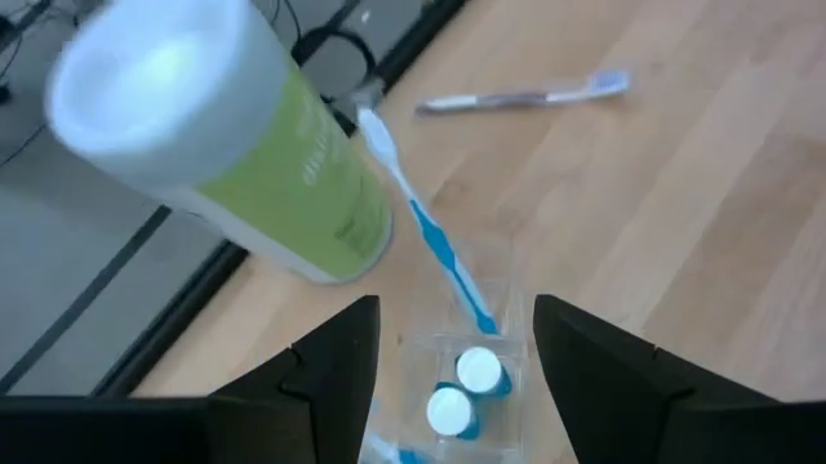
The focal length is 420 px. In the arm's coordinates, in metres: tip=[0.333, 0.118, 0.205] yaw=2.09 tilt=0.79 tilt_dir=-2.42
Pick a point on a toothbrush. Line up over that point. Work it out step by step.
Toothbrush: at (377, 134)
Spot straight below the gripper: (484, 365)
Gap right in the image: about -0.044 m
Gap up in the image: about 0.109 m
Image right, in the arm's axes = (cos(yaw), sin(yaw)) = (cos(2.09), sin(2.09)) = (-0.496, 0.868)
Image up, in the arm's axes = (-sin(yaw), cos(yaw)) = (-0.868, -0.496)
Move = gap right * image right + gap up * image up = -0.044 * (-0.496, 0.868) + 0.109 * (-0.868, -0.496) = (-0.073, -0.092) m
New position = tip + move = (0.333, 0.118) + (-0.073, -0.092) = (0.260, 0.026) m
Length of the move = sqrt((-0.073)^2 + (-0.092)^2) = 0.117 m
Lined up before moving (within 0.02 m)? 0.117 >= 0.02, so no
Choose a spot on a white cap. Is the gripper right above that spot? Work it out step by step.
White cap: at (448, 405)
Spot straight below the gripper: (484, 365)
Gap right in the image: about -0.019 m
Gap up in the image: about -0.019 m
Image right, in the arm's axes = (cos(yaw), sin(yaw)) = (cos(2.09), sin(2.09)) = (-0.496, 0.868)
Image up, in the arm's axes = (-sin(yaw), cos(yaw)) = (-0.868, -0.496)
Move = gap right * image right + gap up * image up = -0.019 * (-0.496, 0.868) + (-0.019) * (-0.868, -0.496) = (0.026, -0.007) m
New position = tip + move = (0.333, 0.118) + (0.026, -0.007) = (0.359, 0.111) m
Length of the move = sqrt(0.026^2 + (-0.007)^2) = 0.027 m
Lined up (within 0.02 m)? 0.027 >= 0.02, so no
